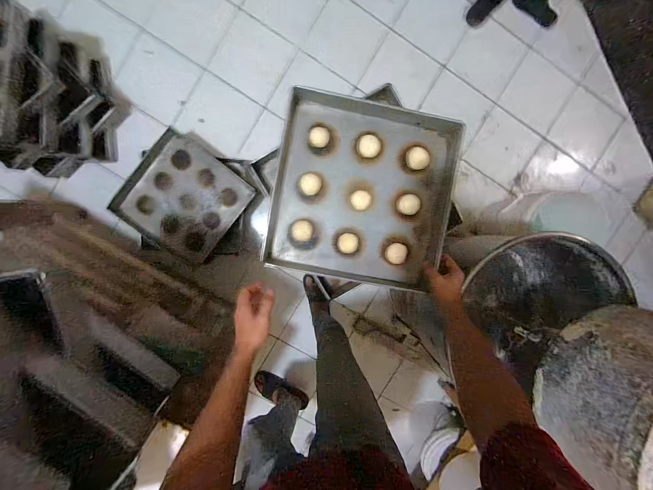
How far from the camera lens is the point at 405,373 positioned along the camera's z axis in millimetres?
1356

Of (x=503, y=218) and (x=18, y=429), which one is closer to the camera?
(x=18, y=429)

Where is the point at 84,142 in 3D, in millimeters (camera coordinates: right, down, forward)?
(-972, -410, 1134)

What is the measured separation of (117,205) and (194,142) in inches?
15.46

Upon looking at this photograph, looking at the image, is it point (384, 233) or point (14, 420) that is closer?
point (14, 420)

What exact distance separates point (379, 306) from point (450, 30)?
141.8cm

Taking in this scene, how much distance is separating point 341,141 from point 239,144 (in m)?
0.76

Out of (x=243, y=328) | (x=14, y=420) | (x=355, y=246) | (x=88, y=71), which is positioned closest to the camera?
(x=14, y=420)

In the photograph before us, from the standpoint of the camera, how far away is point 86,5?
120.7 cm

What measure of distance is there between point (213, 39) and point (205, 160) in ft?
1.89

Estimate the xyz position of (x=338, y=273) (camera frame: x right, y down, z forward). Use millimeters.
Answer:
(31, 73, 726)

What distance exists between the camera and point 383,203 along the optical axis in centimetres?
71.3

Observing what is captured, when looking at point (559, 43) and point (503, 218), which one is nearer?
point (503, 218)

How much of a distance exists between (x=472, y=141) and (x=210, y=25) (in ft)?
4.45

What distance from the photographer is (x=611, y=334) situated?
0.56 meters

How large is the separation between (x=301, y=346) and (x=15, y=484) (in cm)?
107.4

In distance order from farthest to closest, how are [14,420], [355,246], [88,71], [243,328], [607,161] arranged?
1. [607,161]
2. [88,71]
3. [355,246]
4. [243,328]
5. [14,420]

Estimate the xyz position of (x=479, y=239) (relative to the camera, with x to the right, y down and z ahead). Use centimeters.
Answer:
(72.6, -2.8, 133.9)

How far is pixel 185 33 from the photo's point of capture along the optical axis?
1.25m

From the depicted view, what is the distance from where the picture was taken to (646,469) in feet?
1.44

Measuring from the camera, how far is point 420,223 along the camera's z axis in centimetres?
71.0

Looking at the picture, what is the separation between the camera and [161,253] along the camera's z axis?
1.17 m

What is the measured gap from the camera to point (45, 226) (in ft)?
3.69
